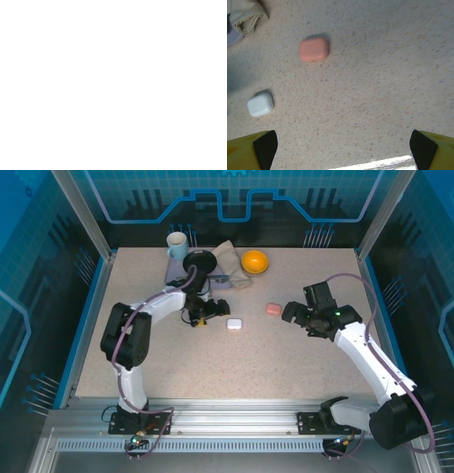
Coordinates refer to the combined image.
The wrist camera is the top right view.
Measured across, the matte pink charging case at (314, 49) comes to 6.0 cm.
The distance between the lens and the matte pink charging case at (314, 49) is 26.0 cm.
